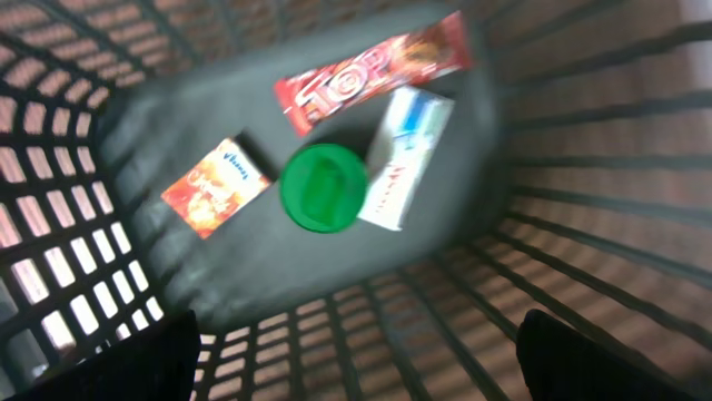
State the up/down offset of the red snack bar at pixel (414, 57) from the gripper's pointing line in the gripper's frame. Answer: Up 45 mm.
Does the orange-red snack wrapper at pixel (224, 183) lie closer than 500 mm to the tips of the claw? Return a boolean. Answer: True
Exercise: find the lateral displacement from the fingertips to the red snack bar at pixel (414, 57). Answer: Right 50 mm.
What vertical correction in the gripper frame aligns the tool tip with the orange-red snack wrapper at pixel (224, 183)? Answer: Down 45 mm.
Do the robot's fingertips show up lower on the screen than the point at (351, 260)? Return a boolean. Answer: True.
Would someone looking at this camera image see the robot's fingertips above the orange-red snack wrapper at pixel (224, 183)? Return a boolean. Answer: False.
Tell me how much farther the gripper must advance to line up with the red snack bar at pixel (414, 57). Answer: 277 mm.
